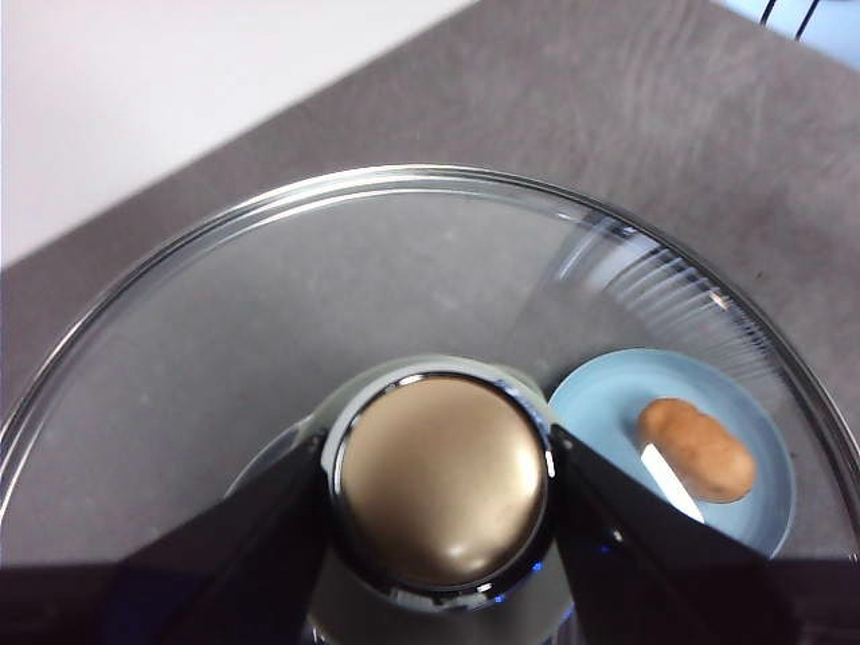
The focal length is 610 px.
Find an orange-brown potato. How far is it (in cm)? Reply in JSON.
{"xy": [715, 466], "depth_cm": 45.1}
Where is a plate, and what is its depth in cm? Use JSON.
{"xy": [598, 402], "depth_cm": 53.6}
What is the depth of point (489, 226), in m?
0.655
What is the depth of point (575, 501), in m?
0.104
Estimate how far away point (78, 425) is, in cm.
54.2
